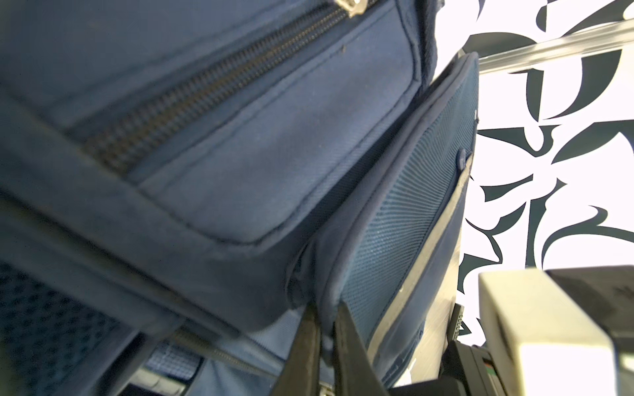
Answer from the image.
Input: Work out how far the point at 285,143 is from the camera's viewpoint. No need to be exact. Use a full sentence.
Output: The distance from the camera to the point at 285,143 is 7 cm.
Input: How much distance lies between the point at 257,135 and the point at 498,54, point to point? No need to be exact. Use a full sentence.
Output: The 3D distance between the point at 257,135 and the point at 498,54 comes to 73 cm.
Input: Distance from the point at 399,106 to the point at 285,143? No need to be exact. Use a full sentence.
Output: The 3D distance between the point at 285,143 and the point at 399,106 comes to 6 cm.
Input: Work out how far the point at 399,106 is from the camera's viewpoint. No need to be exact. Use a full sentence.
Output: The point at 399,106 appears at a camera distance of 10 cm.
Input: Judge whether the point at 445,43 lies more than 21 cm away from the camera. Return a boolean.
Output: false
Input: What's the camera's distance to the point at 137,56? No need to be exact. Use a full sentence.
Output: Judging by eye, the point at 137,56 is 5 cm from the camera.
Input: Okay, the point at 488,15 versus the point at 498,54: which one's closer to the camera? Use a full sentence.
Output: In the depth comparison of the point at 488,15 and the point at 498,54, the closer one is the point at 488,15.
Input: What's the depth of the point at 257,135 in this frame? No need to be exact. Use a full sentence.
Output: The distance from the camera to the point at 257,135 is 6 cm.
